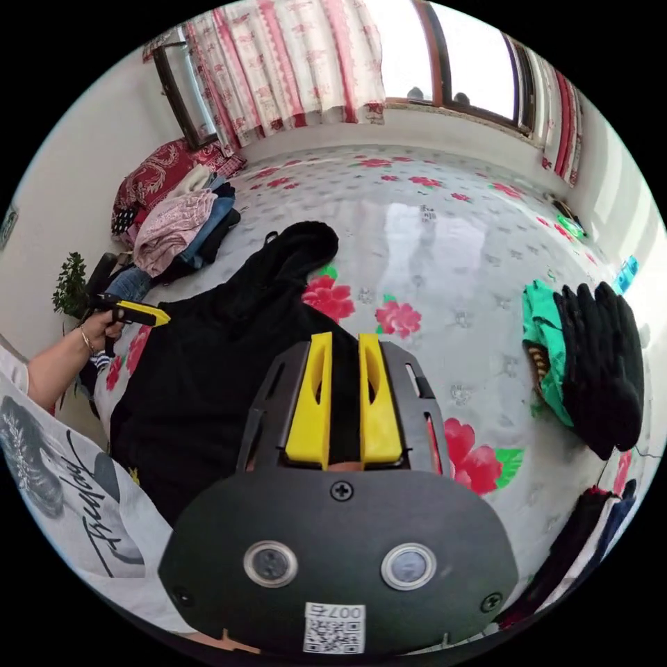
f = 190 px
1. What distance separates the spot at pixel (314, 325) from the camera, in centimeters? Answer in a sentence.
The estimated depth of the spot at pixel (314, 325) from the camera is 33.5 cm.
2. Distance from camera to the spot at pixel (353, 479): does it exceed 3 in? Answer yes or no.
No
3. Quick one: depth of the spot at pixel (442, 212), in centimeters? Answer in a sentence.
The z-distance from the camera to the spot at pixel (442, 212) is 52.4 cm.
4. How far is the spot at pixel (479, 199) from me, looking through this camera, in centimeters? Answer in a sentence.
The spot at pixel (479, 199) sits 57.3 cm from the camera.
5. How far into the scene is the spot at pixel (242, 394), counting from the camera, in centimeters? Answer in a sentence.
The spot at pixel (242, 394) is at a depth of 27.5 cm.
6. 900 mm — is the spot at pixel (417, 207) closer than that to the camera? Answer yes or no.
Yes
